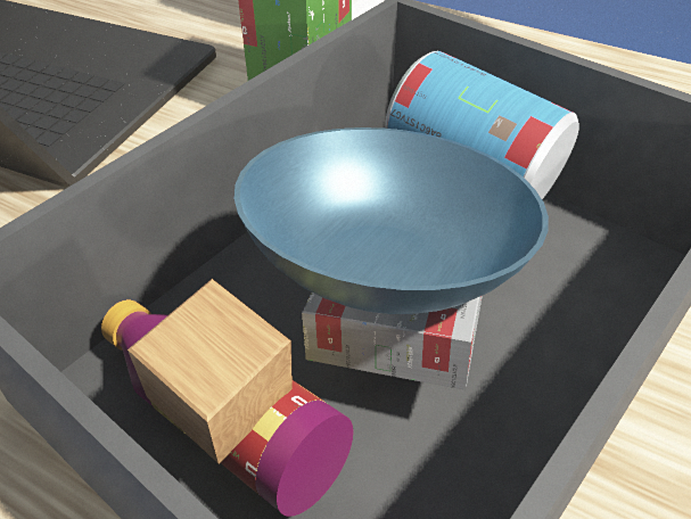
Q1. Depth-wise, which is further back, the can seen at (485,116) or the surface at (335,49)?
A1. the surface at (335,49)

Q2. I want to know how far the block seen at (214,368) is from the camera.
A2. around 0.302 m

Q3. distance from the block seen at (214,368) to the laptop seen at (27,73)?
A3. around 0.515 m

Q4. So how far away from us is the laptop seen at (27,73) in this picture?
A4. around 0.677 m

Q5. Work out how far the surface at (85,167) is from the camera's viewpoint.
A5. around 0.576 m

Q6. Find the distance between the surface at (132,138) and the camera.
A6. around 0.621 m

